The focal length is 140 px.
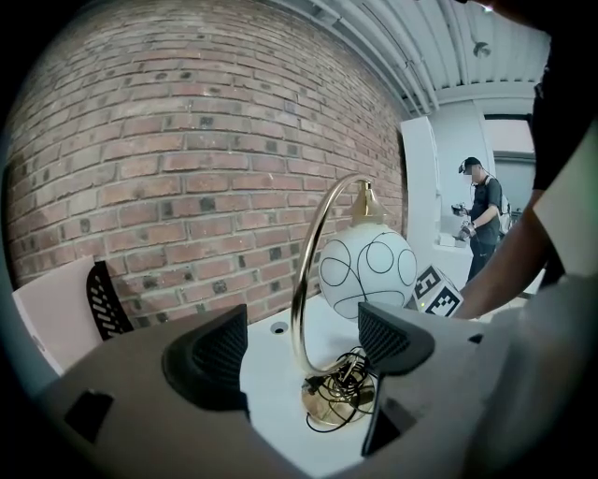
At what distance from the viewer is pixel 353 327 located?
1.290ft

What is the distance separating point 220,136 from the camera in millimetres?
310

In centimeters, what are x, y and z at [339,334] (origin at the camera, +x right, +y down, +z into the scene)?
(11.9, 29.4, 37.4)

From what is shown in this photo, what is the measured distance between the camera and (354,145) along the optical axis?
0.631 m

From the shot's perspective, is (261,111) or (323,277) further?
(261,111)

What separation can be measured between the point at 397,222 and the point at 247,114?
129.6 centimetres

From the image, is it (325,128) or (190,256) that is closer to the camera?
(190,256)

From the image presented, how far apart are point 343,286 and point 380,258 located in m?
0.047

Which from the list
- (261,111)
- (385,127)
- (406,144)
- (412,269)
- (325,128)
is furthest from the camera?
(406,144)

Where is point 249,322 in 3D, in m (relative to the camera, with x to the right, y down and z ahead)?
(-0.175, 0.290, 0.430)

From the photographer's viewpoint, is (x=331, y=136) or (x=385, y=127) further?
(x=385, y=127)

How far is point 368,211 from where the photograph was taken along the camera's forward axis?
0.155 metres

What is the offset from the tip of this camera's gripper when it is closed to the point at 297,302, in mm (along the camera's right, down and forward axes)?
(-10, -12, -24)

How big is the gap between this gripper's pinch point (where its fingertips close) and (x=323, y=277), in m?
0.051

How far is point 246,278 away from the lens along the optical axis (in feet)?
1.357

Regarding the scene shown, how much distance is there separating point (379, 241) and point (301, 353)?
0.408ft

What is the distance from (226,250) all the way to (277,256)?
16.8 cm

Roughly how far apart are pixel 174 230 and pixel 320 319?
51.5cm

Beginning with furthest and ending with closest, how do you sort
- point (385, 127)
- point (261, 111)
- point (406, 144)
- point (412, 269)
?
point (406, 144), point (385, 127), point (261, 111), point (412, 269)

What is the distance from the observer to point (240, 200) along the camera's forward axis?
1.231ft

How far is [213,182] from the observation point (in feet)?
1.067

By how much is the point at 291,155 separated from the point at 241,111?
0.214 meters

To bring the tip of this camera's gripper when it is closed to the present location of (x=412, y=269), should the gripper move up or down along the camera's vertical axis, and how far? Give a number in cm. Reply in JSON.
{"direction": "up", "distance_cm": 1.9}

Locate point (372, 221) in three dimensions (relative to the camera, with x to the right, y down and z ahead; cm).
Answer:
(8.4, -2.0, 15.4)

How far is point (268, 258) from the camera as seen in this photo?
45.0 centimetres

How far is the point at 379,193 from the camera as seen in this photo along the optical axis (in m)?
0.832

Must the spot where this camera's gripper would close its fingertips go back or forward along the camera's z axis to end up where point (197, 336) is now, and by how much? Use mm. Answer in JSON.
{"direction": "back", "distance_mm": 66}
